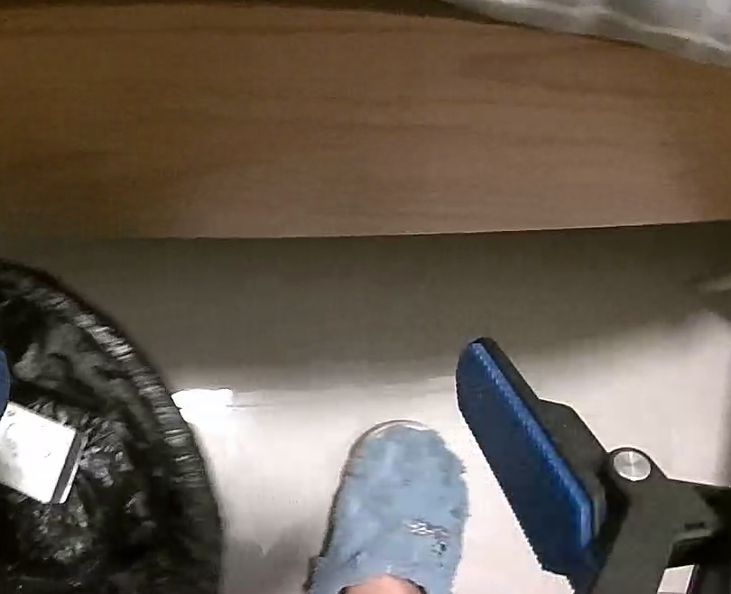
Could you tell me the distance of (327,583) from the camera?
419 millimetres

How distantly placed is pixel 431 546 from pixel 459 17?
0.413 m

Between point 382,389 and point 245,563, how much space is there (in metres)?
0.202

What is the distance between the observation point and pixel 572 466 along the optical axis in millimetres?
80

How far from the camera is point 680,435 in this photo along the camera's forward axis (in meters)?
0.612

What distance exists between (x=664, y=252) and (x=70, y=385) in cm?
70.0

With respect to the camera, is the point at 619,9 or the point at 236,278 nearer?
the point at 619,9

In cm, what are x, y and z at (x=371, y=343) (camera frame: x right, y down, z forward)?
(0.6, 4.4, 52.8)

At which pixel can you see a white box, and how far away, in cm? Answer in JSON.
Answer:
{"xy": [35, 457], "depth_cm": 30.1}

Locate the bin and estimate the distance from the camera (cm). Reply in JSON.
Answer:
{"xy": [134, 400], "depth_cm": 24.5}

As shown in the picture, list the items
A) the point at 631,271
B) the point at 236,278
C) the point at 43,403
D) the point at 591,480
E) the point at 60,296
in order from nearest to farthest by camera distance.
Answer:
the point at 591,480 → the point at 60,296 → the point at 43,403 → the point at 236,278 → the point at 631,271

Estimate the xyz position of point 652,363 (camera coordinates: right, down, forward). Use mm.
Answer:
(359, 95, 624)

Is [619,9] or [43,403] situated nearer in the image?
[619,9]

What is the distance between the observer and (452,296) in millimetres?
566

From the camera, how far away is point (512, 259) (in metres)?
0.600

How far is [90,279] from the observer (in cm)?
46.4

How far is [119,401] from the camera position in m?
0.268

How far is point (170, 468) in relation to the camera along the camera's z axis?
231 millimetres

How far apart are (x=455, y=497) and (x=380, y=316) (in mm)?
187
